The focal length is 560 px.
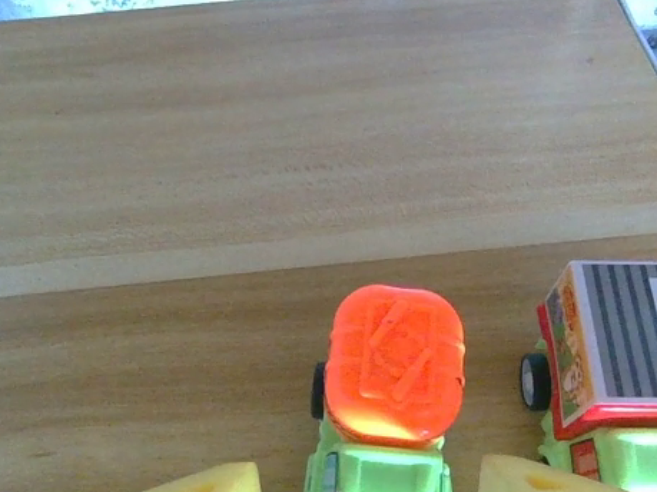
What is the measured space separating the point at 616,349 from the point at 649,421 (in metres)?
0.014

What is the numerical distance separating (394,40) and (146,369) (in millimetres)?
137

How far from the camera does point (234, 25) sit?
8.23 inches

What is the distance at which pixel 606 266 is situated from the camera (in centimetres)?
10.4

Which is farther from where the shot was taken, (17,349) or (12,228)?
(12,228)

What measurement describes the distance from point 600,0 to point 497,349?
14.8cm

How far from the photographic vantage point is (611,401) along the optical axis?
91mm

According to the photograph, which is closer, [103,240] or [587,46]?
[103,240]

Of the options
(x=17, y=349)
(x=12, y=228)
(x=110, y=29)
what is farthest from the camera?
(x=110, y=29)

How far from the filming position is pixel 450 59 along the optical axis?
191 mm

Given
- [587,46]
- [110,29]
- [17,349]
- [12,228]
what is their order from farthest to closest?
[110,29] → [587,46] → [12,228] → [17,349]

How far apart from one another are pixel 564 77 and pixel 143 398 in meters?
0.161

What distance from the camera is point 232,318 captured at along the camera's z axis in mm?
145

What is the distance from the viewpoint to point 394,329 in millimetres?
100

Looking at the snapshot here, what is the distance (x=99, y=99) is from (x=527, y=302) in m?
0.151

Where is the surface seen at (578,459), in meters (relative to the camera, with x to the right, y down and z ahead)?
(0.048, 0.041, 0.103)

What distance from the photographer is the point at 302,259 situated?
0.501 feet

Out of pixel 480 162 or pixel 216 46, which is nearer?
pixel 480 162

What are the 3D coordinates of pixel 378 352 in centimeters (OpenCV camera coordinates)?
(0.9, 1.9, 9.7)

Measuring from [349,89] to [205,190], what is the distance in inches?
2.32

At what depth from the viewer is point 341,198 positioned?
0.163 meters

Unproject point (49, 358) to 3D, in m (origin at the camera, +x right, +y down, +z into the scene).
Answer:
(-0.070, 0.028, 0.143)

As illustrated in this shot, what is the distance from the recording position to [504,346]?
135mm
